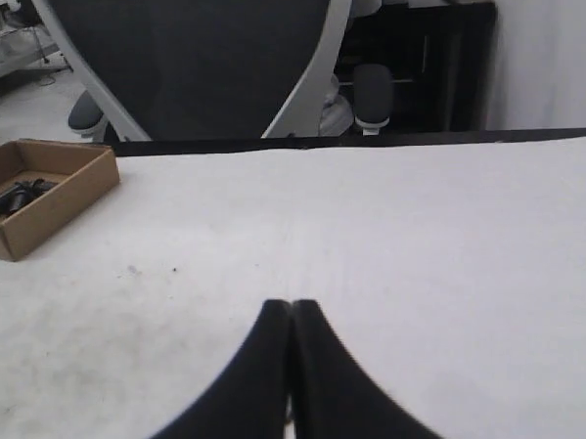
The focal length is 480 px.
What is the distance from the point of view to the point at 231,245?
432 millimetres

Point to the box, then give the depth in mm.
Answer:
(46, 210), 461 mm

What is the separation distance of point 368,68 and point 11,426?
98.2cm

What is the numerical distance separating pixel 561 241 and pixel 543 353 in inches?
5.05

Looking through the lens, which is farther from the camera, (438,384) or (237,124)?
(237,124)

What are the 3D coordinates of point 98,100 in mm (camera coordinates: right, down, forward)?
(-333, -204, 816)

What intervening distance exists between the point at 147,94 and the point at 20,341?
0.542 m

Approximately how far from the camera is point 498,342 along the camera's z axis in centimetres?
31.9

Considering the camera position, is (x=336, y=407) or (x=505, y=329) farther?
(x=505, y=329)

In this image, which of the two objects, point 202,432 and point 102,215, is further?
point 102,215

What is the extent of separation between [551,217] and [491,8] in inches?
39.82

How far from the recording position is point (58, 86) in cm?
321.3

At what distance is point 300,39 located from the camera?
0.745 m

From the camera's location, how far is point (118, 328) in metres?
0.359

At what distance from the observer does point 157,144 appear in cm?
63.9

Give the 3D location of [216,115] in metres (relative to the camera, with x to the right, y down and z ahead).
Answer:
(-0.133, -0.180, 0.825)

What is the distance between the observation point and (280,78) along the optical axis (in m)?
0.785

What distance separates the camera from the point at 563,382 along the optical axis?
0.951 feet
